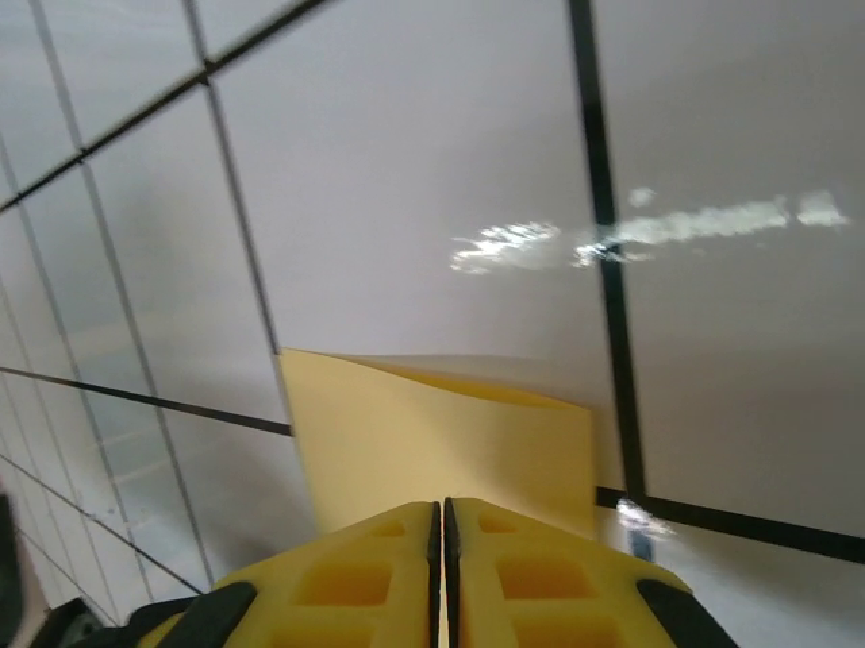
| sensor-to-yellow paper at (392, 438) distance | 0.13 m |
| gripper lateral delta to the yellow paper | 0.01 m to the left |
